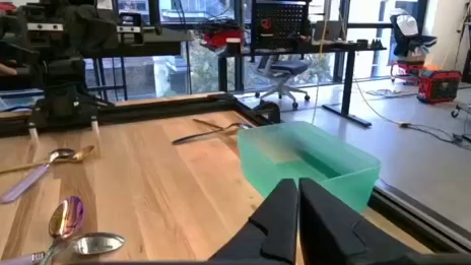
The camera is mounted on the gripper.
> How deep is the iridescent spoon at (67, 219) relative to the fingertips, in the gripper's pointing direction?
roughly 0.217 m
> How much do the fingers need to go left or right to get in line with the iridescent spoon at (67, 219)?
left by 0.235 m
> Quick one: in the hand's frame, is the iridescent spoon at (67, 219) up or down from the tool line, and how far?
down by 0.163 m
